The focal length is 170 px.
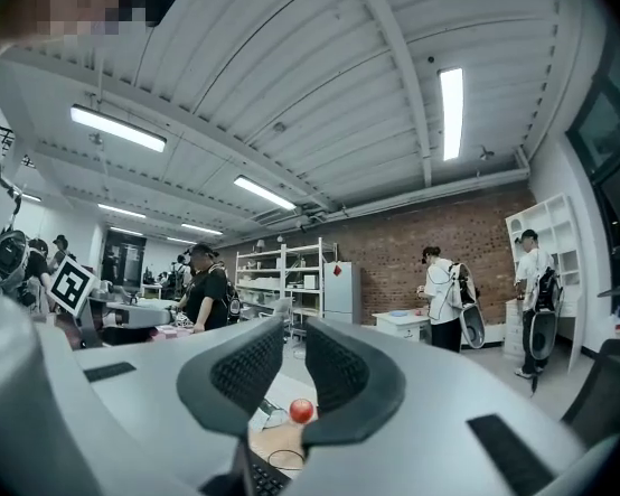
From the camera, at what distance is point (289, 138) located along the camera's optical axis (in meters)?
1.889

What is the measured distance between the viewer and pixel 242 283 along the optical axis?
4.741 m

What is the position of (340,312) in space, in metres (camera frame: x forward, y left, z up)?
(2.869, -0.542, -1.129)

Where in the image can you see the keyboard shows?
(265, 478)

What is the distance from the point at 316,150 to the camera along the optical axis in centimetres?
213.6

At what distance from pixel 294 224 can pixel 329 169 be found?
6.577 feet

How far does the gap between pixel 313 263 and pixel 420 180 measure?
2859 millimetres

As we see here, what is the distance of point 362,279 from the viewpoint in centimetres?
337.4

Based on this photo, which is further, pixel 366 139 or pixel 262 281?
pixel 262 281

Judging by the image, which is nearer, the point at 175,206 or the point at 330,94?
the point at 330,94

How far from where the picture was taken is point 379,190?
10.548 feet

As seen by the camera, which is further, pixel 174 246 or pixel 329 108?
pixel 174 246

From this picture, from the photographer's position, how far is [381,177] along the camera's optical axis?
2746 mm

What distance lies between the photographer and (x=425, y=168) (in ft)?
6.962

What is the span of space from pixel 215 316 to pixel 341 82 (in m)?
2.454

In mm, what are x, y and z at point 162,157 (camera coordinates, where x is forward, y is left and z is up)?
(1881, 2308, 1411)

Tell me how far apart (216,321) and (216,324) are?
0.022 meters

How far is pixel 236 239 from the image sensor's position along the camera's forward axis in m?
5.469
